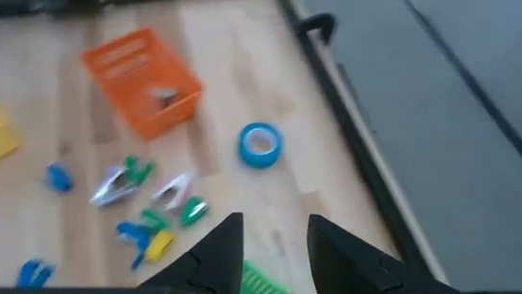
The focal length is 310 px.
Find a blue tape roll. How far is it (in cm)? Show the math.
Location: (262, 132)
Edges: (260, 122), (260, 168)
Apparent size = 168 − 122 = 46 px
Physical size ≈ 6.6 cm
Distance = focal length × physical size ÷ apparent size = 310 × 6.6 ÷ 46 = 44.5 cm
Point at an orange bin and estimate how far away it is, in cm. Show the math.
Location: (135, 67)
Edges: (112, 41), (180, 121)
Apparent size = √((180 − 112)² + (121 − 41)²) = 105 px
Physical size ≈ 15.3 cm
Distance = focal length × physical size ÷ apparent size = 310 × 15.3 ÷ 105 = 45.2 cm
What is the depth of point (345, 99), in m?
0.481
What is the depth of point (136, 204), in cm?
39.7
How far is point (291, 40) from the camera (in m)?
0.553
